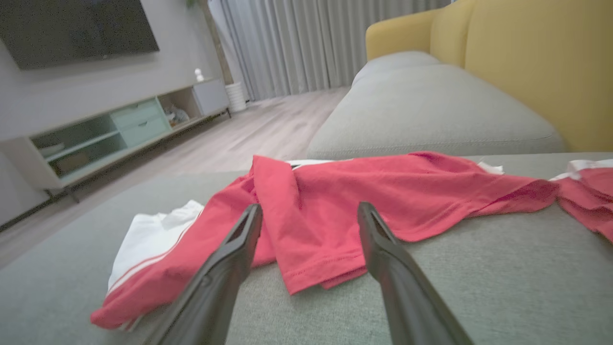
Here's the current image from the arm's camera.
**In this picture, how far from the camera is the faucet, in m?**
faucet not found

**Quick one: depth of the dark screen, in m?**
1.645 m

